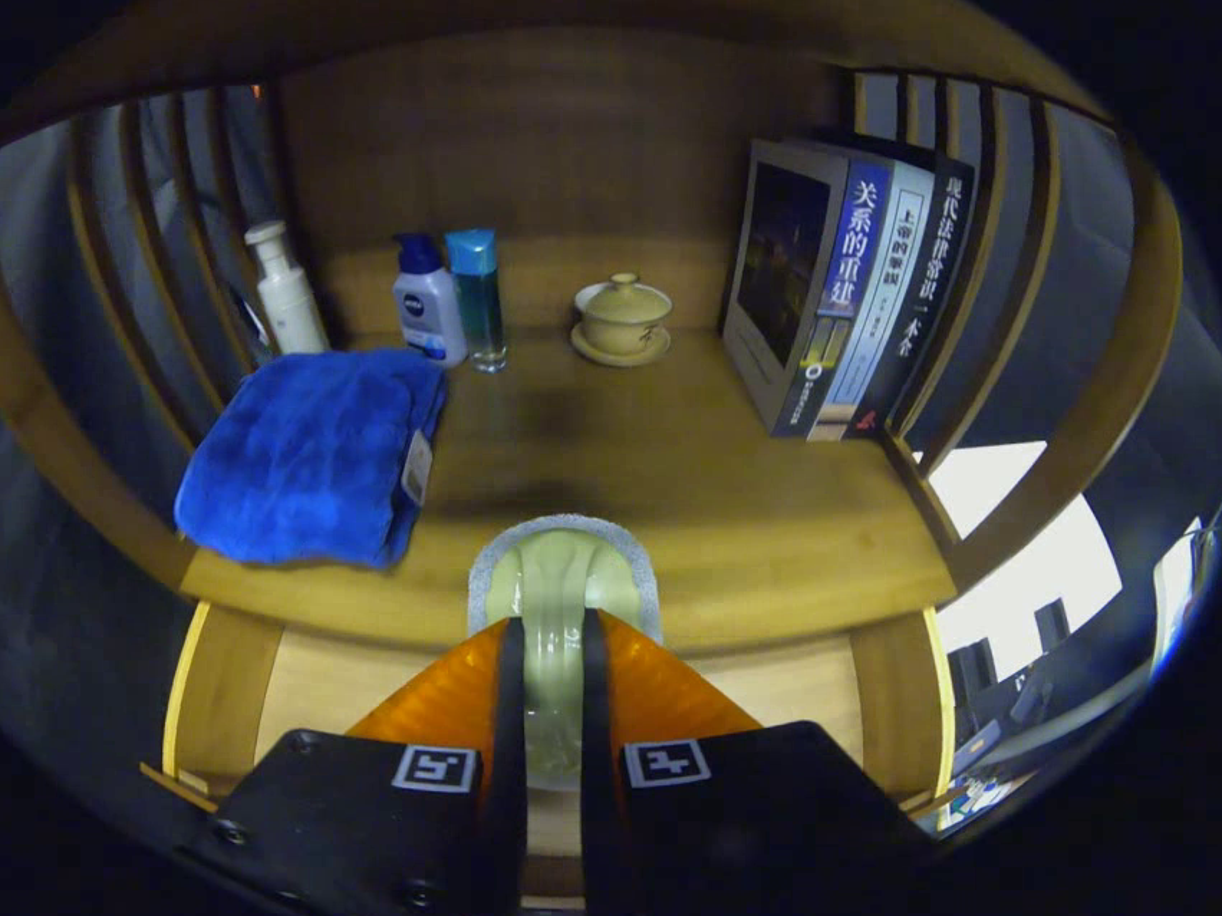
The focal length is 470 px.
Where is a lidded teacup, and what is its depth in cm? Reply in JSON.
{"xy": [623, 320], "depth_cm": 37.1}
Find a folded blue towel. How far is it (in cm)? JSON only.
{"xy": [309, 457], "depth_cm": 26.6}
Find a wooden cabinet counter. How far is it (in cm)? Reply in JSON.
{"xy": [714, 475], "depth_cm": 31.9}
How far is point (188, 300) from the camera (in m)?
0.253
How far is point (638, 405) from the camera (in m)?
0.382
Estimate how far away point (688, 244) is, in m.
0.406
